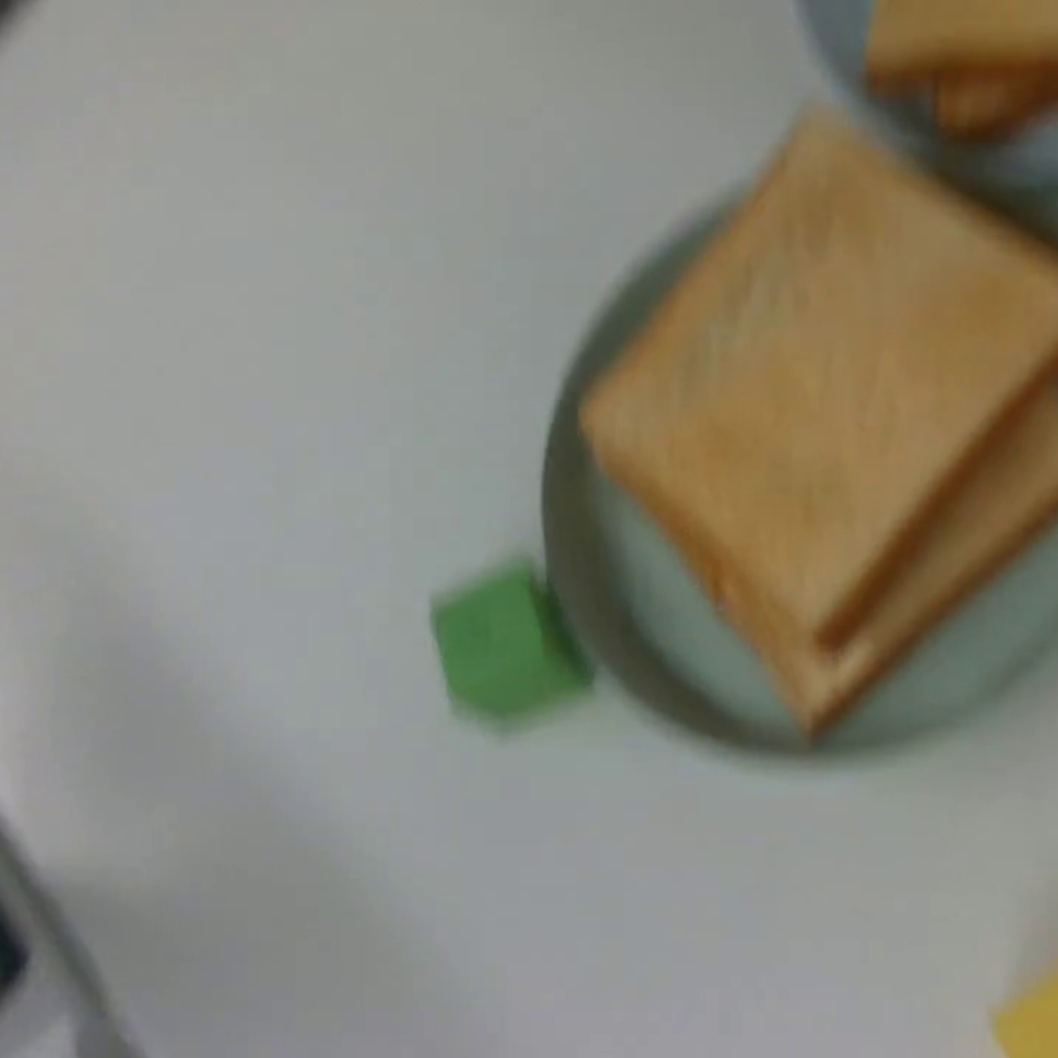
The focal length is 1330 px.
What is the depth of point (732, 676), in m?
0.411
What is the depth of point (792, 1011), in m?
0.376
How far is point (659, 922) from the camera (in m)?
0.399
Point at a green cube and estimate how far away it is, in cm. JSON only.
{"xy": [513, 666], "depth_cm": 40.3}
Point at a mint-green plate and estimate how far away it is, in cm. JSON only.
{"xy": [651, 629], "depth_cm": 42.7}
